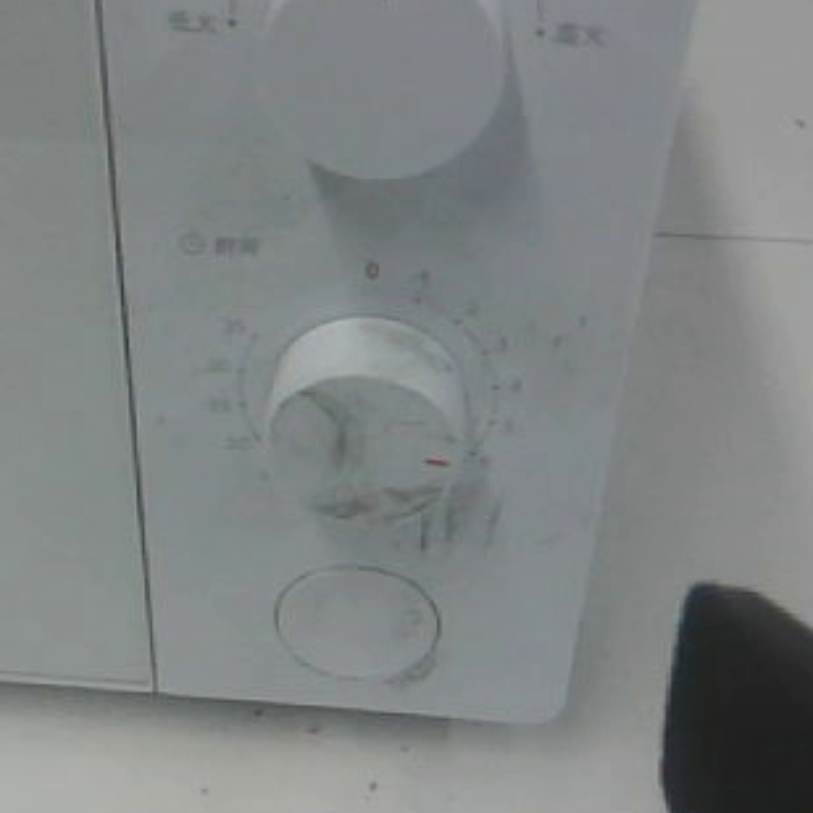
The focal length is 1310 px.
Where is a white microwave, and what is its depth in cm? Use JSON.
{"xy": [64, 198], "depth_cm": 23.2}
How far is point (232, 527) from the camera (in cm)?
27.3
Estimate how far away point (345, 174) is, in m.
0.204
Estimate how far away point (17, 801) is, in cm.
30.4
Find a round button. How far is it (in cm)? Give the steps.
Position in the image: (356, 624)
Opposite edges: (277, 624), (438, 624)
Span in pixels = 438 - 277 = 161 px
Actual span ~ 3.5 cm
Distance = focal length * actual span / span in pixels = 1310 * 3.5 / 161 = 28.5 cm
